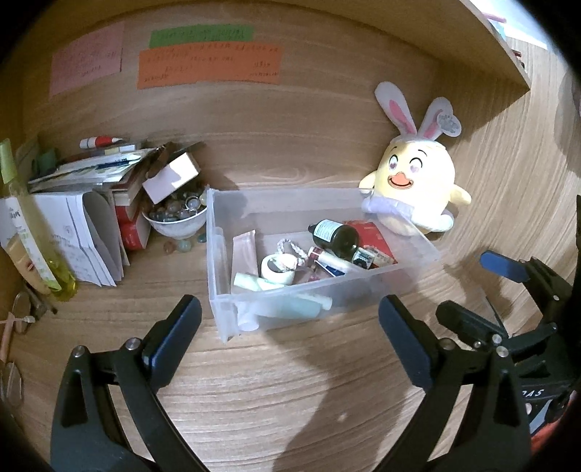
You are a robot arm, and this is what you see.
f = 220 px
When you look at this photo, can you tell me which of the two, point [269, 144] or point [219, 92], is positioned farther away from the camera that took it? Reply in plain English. It would be point [269, 144].
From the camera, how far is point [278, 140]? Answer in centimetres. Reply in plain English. It's 33.4 cm away.
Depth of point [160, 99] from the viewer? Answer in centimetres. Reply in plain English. Roughly 23.3 cm.
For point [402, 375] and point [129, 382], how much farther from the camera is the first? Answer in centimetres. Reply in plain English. It's 13.6 cm farther away.
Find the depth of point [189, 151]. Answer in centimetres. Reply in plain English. The depth is 29.6 cm.
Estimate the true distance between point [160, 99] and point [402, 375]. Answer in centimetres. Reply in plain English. Around 45.9 cm.
